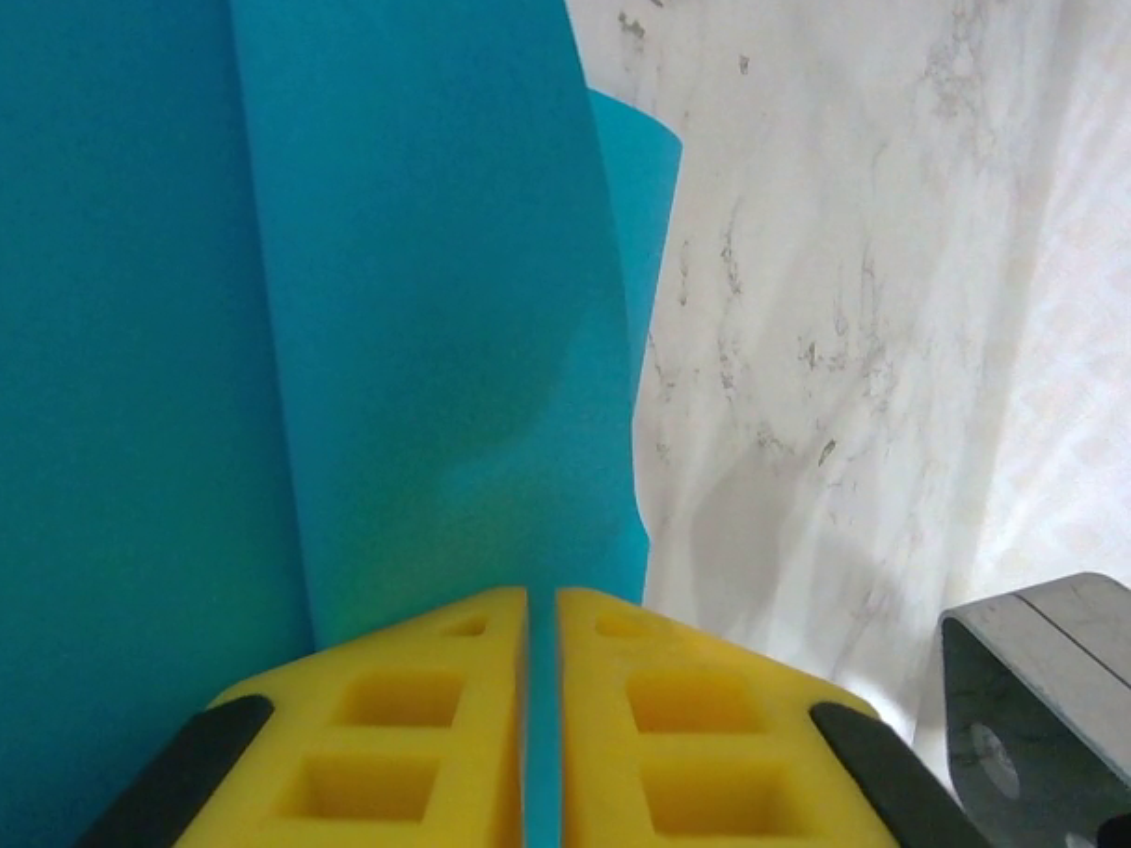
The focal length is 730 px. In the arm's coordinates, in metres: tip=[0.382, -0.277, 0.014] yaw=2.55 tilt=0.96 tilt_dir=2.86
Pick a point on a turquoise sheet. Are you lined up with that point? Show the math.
Turquoise sheet: at (207, 484)
Spot straight below the gripper: (494, 605)
Offset right in the picture ≈ -0.038 m
Offset up in the picture ≈ 0.030 m
Picture right, in the arm's axes = (cos(yaw), sin(yaw)) = (cos(2.55), sin(2.55)) = (-0.830, 0.558)
Picture up, in the arm's axes = (-sin(yaw), cos(yaw)) = (-0.558, -0.830)
Move = offset right × picture right + offset up × picture up = -0.038 × (-0.830, 0.558) + 0.030 × (-0.558, -0.830) = (0.015, -0.046) m
Target = tip + move = (0.382, -0.277) + (0.015, -0.046) = (0.397, -0.323) m
Length of the move = √(0.015² + (-0.046)²) = 0.048 m
Lined up (within 0.02 m)? 0.048 ≥ 0.02, so no
